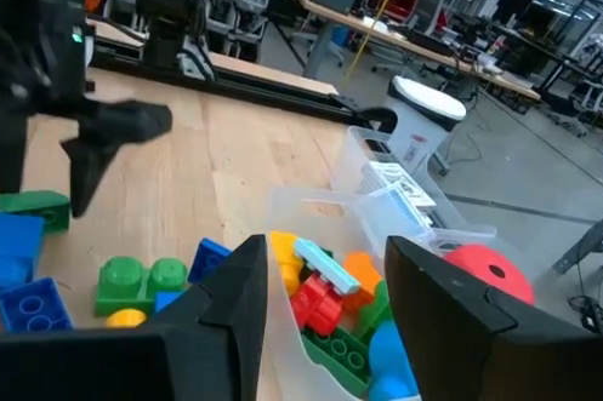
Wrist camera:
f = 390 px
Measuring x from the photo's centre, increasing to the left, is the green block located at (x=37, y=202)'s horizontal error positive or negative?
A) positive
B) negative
A
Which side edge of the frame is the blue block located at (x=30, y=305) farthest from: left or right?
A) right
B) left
A
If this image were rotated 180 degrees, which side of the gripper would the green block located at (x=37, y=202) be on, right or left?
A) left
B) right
B
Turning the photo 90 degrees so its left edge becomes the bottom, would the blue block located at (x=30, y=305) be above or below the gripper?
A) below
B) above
A
